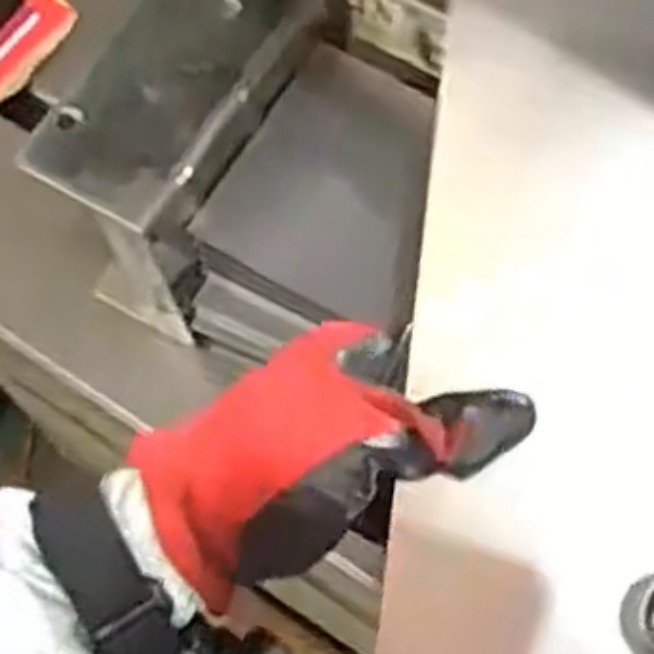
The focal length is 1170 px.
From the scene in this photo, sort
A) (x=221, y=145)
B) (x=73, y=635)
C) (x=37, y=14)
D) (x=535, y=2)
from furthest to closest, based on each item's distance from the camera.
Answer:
1. (x=37, y=14)
2. (x=221, y=145)
3. (x=535, y=2)
4. (x=73, y=635)

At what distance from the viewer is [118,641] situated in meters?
0.353

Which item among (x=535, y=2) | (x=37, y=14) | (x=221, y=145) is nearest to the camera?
(x=535, y=2)

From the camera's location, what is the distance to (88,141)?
0.547 metres

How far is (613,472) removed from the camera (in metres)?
0.372

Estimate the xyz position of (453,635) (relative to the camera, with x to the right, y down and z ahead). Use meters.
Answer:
(0.041, 0.101, 0.374)

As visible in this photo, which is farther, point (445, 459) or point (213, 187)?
point (213, 187)

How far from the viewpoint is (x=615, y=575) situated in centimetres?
36.7

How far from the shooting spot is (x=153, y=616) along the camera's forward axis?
0.358m

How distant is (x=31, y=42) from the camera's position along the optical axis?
726 millimetres

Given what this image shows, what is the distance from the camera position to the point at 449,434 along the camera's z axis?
361 mm

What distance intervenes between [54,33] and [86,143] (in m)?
0.216

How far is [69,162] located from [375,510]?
0.251 m

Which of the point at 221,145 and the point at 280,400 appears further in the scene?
the point at 221,145

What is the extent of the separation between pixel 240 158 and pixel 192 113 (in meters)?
0.037

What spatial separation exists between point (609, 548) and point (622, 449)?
0.106 feet

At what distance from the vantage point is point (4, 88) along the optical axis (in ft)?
2.359

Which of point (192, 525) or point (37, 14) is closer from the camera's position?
point (192, 525)

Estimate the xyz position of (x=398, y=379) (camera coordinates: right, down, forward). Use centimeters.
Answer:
(2.3, 1.7, 38.1)

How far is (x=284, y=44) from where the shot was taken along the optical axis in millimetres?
562

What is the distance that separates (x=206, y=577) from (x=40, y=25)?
468mm

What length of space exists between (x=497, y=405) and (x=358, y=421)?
4.5 centimetres

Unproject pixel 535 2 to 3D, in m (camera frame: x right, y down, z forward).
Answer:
(0.069, -0.107, 0.390)
